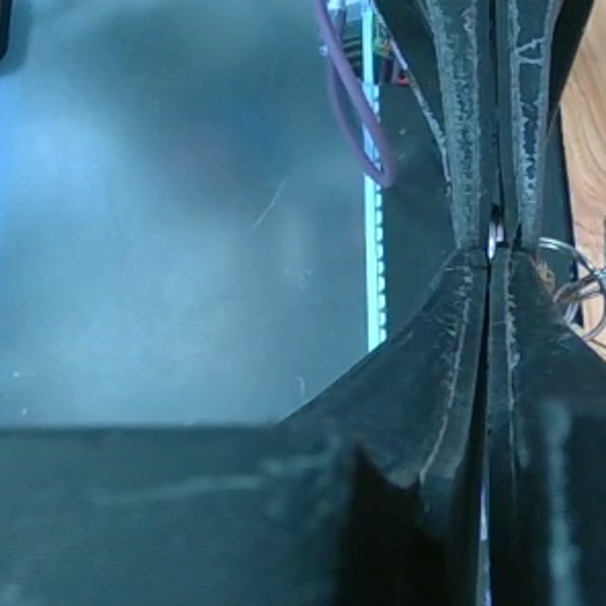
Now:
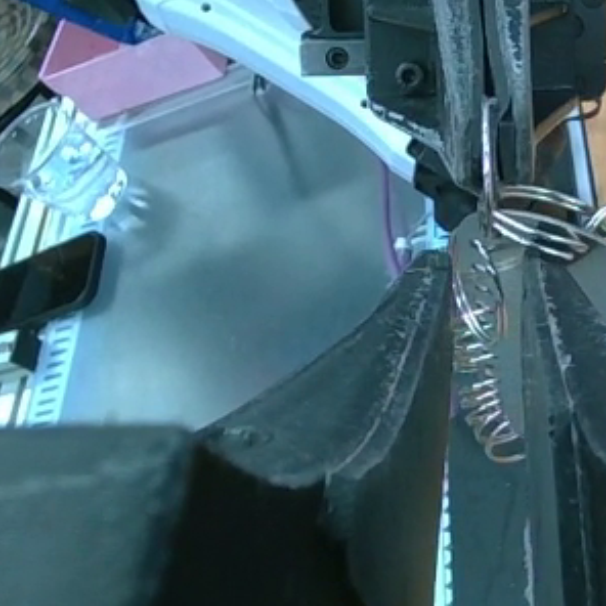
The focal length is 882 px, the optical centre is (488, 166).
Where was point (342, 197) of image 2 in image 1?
out of view
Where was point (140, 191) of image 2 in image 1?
out of view
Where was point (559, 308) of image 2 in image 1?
on the gripper
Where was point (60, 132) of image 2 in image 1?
out of view
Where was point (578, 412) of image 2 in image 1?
on the gripper
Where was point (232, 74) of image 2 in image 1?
out of view
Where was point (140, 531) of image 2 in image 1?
on the gripper
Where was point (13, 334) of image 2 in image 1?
out of view
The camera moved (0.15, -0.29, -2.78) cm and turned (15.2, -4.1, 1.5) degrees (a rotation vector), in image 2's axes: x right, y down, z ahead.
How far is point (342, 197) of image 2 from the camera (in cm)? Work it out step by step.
Match in image 1: out of view, so can't triangulate
Depth by eye ≈ 71.7 cm
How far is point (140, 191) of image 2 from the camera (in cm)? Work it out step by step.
Match in image 1: out of view, so can't triangulate
Depth by eye ≈ 82.8 cm
